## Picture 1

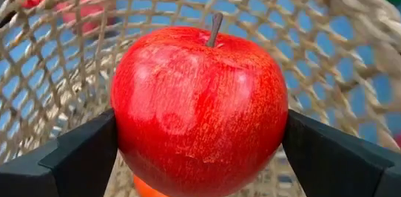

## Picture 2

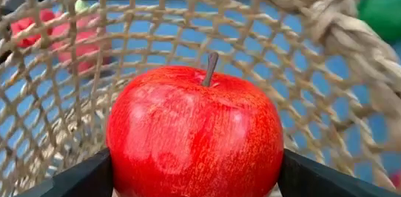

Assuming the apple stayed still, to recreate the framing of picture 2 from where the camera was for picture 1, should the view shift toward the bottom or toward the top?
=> Toward the top.
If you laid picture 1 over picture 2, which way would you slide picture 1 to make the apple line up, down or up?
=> Down.
